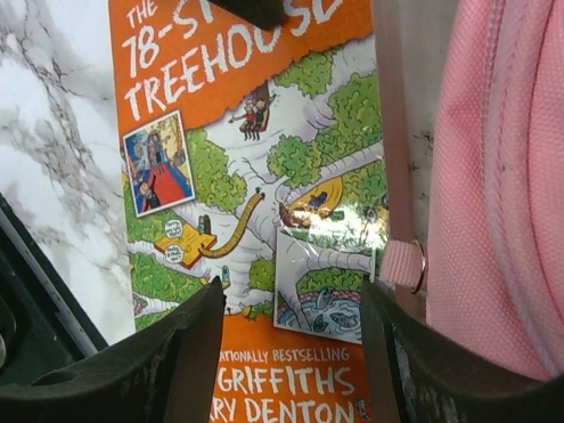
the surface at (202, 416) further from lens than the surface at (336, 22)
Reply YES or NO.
NO.
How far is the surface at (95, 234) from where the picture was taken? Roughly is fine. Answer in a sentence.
Looking through the camera, the surface at (95, 234) is about 10in away.
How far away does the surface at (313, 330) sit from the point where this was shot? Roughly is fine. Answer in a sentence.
Looking through the camera, the surface at (313, 330) is about 6in away.
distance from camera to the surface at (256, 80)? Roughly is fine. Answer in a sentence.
The z-distance from the camera to the surface at (256, 80) is 7in.
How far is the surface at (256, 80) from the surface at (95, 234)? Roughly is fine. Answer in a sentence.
distance from the surface at (256, 80) to the surface at (95, 234) is roughly 6in
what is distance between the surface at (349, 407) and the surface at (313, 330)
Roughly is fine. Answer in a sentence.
The actual distance between the surface at (349, 407) and the surface at (313, 330) is close to 1in.
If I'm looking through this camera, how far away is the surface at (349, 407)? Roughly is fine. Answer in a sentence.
Measured from the camera, the surface at (349, 407) is 6in away.
